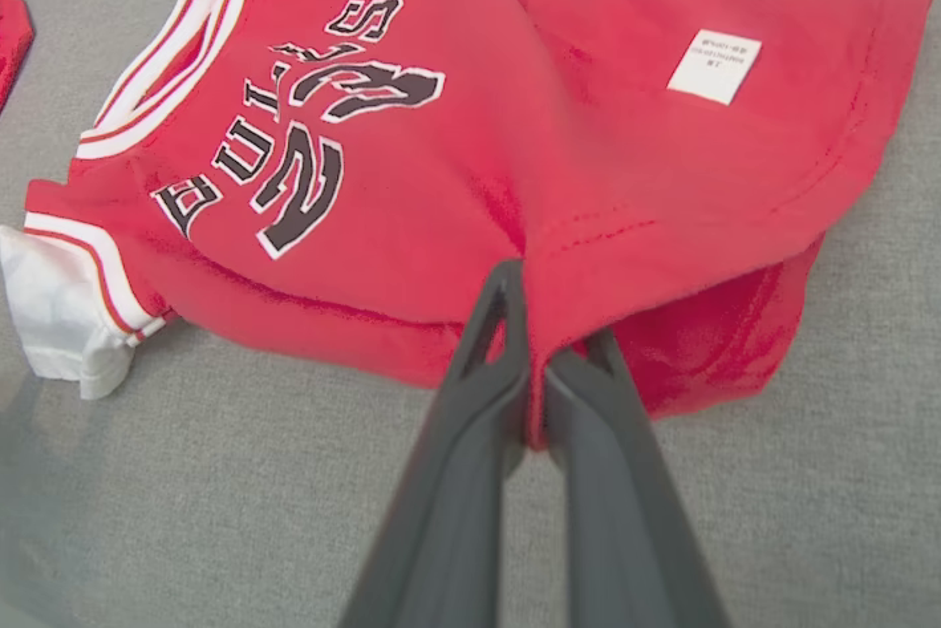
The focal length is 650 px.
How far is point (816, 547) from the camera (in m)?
0.19
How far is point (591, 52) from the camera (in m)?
0.27
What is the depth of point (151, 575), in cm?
28.2
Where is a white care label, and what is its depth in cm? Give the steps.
Location: (720, 55)
Endpoints: (684, 56), (746, 74)
Span in pixels = √((746 - 684)² + (74 - 56)²) = 65 px
True span ≈ 2.5 cm
Depth = focal length · true span / span in pixels = 650 · 2.5 / 65 = 25.0 cm
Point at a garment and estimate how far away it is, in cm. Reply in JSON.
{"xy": [396, 117], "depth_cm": 26.1}
